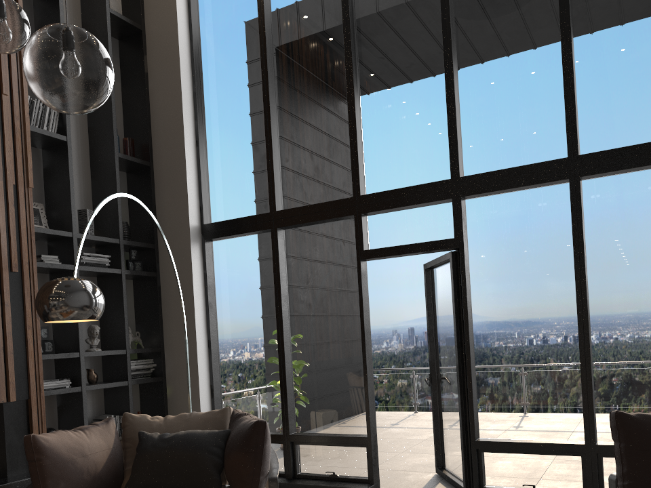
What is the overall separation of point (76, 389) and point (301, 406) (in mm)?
1946

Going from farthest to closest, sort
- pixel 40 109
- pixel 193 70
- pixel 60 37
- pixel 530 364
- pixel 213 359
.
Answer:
pixel 193 70 > pixel 213 359 > pixel 40 109 > pixel 530 364 > pixel 60 37

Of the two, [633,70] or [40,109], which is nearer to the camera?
[633,70]

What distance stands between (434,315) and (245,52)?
3091 mm

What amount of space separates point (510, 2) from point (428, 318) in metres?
2.61

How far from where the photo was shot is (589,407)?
4075 mm

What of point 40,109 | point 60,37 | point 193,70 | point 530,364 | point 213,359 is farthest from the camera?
point 193,70

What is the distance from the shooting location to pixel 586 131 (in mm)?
4432

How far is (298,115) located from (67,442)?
3491 mm

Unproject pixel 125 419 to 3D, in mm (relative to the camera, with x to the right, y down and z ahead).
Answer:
(-1375, 1201, 3954)

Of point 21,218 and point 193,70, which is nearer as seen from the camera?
point 21,218

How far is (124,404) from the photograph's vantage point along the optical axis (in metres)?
5.37

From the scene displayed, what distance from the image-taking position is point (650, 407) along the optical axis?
398cm

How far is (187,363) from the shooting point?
470 centimetres

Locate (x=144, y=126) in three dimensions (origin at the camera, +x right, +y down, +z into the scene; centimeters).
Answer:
(-181, -115, 617)

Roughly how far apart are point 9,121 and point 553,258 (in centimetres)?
417

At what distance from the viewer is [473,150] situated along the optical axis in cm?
482

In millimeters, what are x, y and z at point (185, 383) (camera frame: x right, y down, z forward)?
(-1369, 1358, 5665)

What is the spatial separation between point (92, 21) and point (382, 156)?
3.09 meters

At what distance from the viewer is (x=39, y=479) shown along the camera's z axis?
10.4ft

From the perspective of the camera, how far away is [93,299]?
2.88 metres

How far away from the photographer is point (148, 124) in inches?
242

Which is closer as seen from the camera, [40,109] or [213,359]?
[40,109]
